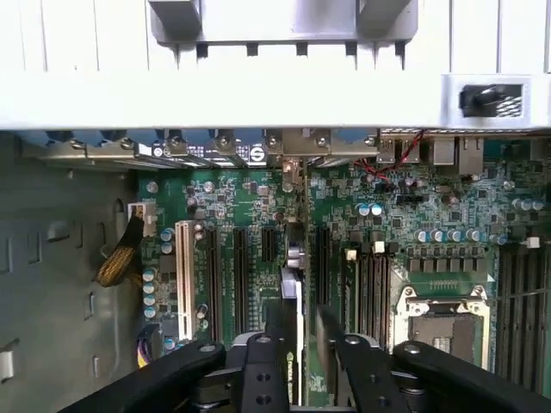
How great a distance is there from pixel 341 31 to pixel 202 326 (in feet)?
0.822

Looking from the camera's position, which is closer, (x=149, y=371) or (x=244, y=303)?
(x=149, y=371)

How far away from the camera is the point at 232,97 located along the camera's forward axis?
9.9cm

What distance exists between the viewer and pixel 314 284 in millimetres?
256

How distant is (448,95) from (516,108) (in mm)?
23

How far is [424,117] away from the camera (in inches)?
3.98

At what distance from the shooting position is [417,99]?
0.101 m

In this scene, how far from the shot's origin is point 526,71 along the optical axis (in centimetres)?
26.8

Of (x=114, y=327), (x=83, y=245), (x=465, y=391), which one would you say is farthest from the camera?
(x=114, y=327)

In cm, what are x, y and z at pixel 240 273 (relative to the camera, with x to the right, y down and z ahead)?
(-2.5, 4.7, 25.3)

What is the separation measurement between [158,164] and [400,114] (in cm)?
14.7

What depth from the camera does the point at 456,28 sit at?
0.266 metres

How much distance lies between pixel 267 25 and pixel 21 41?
0.614 ft

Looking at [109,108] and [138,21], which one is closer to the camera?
[109,108]

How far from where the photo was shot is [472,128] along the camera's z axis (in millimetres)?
105

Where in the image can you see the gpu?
(294, 310)

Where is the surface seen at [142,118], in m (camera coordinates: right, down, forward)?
(-0.039, -0.027, 0.098)

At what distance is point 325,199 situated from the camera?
253 millimetres

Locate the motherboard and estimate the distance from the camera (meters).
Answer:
[430,223], 0.256 meters
